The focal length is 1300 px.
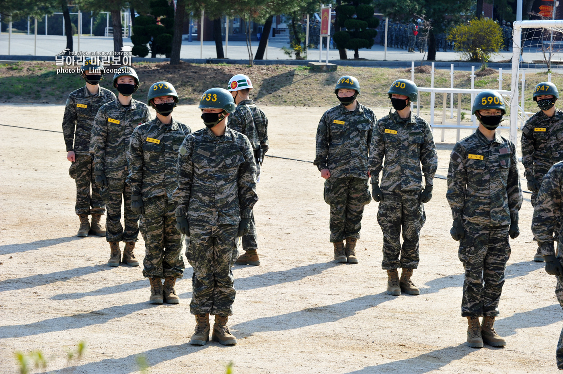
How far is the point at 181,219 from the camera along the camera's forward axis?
1092cm

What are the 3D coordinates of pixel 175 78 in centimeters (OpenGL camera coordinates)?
(-429, 441, -5287)

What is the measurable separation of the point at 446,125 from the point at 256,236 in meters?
20.9

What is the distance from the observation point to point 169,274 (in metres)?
13.4

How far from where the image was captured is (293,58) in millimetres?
70717

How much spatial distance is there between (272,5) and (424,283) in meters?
39.1

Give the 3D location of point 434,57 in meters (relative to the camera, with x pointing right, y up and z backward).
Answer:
(7.78, 6.61, -66.53)

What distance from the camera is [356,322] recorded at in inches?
492

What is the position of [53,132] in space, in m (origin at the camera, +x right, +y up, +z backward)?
(-6.42, 1.55, -36.77)

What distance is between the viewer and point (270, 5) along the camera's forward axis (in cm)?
5311

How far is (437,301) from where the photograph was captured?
45.2ft

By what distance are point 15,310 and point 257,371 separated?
3500 mm

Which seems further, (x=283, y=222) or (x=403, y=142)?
(x=283, y=222)

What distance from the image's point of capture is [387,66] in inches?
2393

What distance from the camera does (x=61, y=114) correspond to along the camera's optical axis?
42993 millimetres

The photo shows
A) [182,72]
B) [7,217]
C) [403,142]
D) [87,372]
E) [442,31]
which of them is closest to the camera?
[87,372]

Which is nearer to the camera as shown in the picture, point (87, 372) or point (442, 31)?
point (87, 372)

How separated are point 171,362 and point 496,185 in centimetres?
320

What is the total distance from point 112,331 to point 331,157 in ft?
17.6

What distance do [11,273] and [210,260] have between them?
470 cm

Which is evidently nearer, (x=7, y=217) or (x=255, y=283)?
(x=255, y=283)

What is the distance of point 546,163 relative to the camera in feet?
54.0

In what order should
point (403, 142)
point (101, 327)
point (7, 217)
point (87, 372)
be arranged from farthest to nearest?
point (7, 217) > point (403, 142) > point (101, 327) > point (87, 372)
